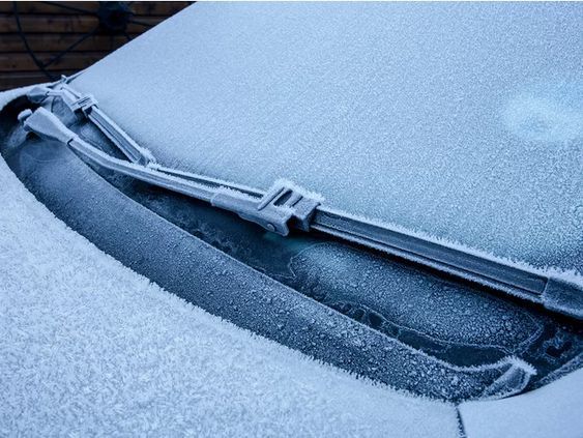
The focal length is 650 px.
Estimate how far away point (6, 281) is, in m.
0.55
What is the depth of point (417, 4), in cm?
67.6
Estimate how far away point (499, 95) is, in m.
0.54
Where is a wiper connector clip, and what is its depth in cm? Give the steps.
Pixel: (271, 206)
Edge pixels: (210, 201), (315, 210)
Size in pixels = sqrt((315 - 210)**2 + (210 - 201)**2) = 105 px
Actual size ~ 8.5 cm
Distance = focal length * actual size / size in pixels = 650 * 8.5 / 105 = 52.6 cm
